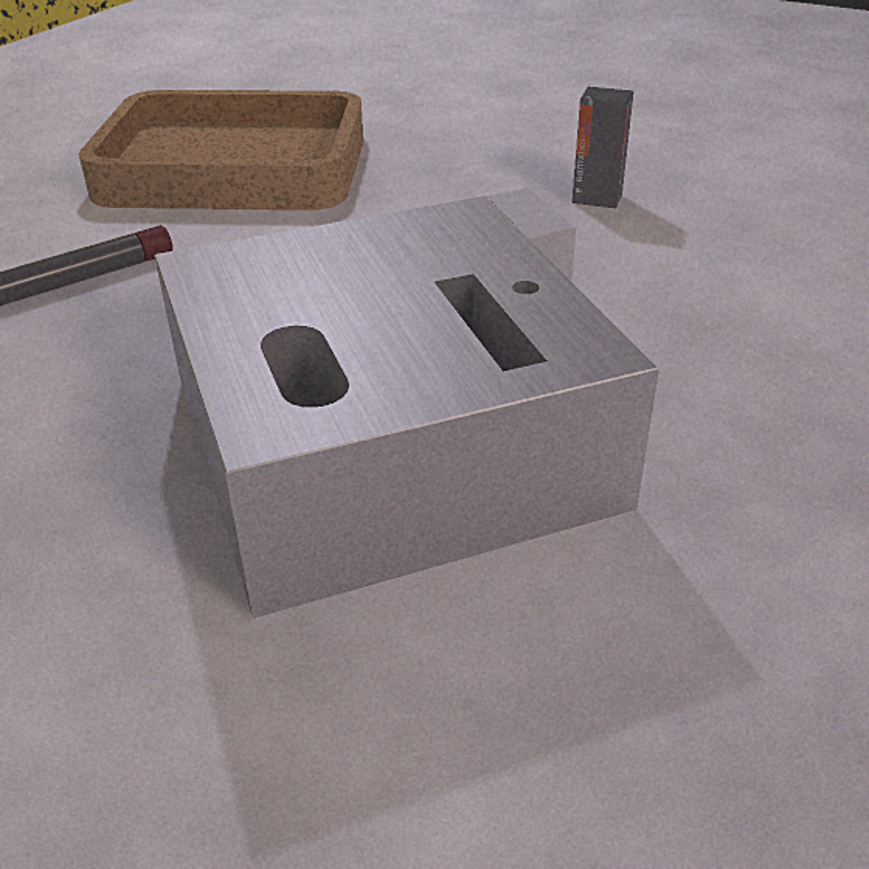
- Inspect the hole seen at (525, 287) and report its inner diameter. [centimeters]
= 0.9
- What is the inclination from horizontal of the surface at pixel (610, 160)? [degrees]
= 90
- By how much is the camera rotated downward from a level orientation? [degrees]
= 38
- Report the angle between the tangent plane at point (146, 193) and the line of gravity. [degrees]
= 0
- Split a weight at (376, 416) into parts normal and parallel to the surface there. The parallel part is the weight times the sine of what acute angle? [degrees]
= 0
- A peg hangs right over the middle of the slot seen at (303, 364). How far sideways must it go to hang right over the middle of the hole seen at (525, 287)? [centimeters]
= 8.5
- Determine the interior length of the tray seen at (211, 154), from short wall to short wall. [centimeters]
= 12.7
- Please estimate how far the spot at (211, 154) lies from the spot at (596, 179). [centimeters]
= 21.9
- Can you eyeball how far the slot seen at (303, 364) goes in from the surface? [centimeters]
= 2.7
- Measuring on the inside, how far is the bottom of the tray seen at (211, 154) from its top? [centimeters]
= 1.7
